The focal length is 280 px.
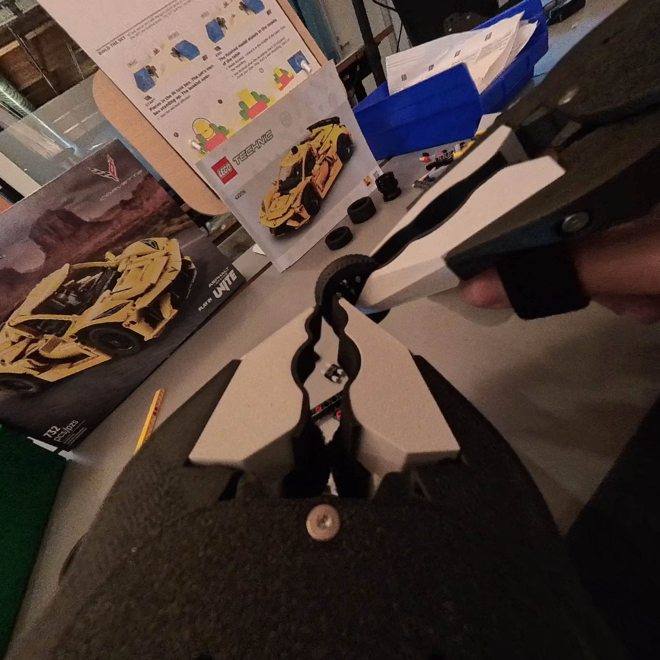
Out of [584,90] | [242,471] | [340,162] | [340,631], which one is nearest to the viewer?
[340,631]

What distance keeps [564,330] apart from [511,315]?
1.34 inches

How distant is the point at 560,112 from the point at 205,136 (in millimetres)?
478

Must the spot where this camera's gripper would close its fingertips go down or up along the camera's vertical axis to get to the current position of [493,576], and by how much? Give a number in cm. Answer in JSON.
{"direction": "down", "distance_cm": 5.3}

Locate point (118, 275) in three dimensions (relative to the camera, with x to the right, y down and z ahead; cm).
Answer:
(-31.2, -8.0, 40.9)

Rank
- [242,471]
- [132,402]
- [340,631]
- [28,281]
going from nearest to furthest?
1. [340,631]
2. [242,471]
3. [28,281]
4. [132,402]

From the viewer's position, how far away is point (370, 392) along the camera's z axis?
81mm

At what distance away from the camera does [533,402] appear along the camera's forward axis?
0.168 metres

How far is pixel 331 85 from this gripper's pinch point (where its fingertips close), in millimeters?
463

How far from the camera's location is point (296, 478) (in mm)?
202

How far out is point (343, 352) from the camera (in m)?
0.107

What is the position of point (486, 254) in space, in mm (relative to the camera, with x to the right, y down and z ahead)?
(53, -26, 94)

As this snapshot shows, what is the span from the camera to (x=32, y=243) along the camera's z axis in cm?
35.2

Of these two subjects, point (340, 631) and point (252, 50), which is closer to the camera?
point (340, 631)

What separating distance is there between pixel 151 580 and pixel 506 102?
64.7 cm

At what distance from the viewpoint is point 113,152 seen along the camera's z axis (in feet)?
1.248

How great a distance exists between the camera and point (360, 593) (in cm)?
4.2

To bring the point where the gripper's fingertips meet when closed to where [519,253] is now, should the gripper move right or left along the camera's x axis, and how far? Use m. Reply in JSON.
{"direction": "right", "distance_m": 0.067}

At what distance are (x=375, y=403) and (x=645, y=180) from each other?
0.086 metres

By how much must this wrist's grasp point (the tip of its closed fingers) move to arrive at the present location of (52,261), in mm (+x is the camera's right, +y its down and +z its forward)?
(-367, -76, 213)

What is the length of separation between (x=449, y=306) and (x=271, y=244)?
310mm

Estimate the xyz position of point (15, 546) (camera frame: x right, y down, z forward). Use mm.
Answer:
(-329, 226, 290)

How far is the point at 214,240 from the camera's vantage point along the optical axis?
91.83 inches

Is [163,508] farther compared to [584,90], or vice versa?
[584,90]

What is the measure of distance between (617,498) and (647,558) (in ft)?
0.070

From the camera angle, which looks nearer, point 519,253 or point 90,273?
point 519,253

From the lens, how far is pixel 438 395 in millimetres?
81
